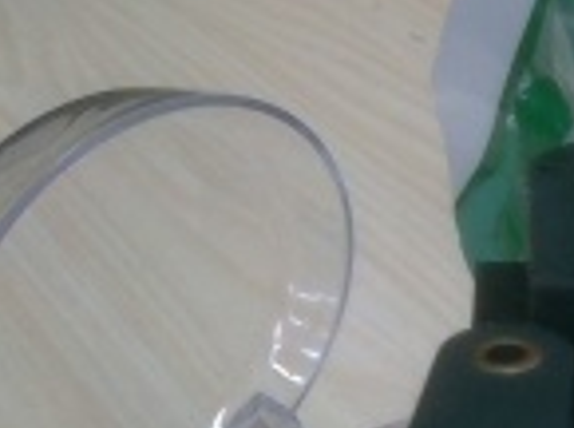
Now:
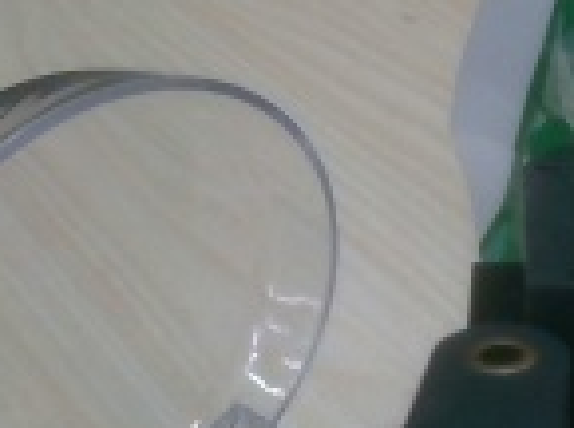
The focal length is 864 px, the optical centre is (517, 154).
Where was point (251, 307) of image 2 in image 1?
[270, 308]
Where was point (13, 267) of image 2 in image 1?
[41, 273]
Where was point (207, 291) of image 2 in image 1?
[225, 297]
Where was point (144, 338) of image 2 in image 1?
[165, 341]
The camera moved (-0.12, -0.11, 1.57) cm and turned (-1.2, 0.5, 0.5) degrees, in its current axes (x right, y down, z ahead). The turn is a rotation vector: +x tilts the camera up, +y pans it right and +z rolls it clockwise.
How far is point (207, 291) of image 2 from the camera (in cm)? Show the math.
Same point in image 1: (225, 297)
Lens distortion: small
With the camera's turn undone = (225, 297) rotated by (1.2, -0.5, -0.5) degrees = (219, 281)
Shift in x = 219 - 207 = 12 px
Pixels from centre = 219 - 517 = -298 px
Depth = (focal length * move right - pixels from centre * move ahead) / shift = (864 * (-0.12) - (-298) * 1.57) / 12 = (-103.68 - (-467.86)) / 12 = 364.18 / 12 = 30.3 cm
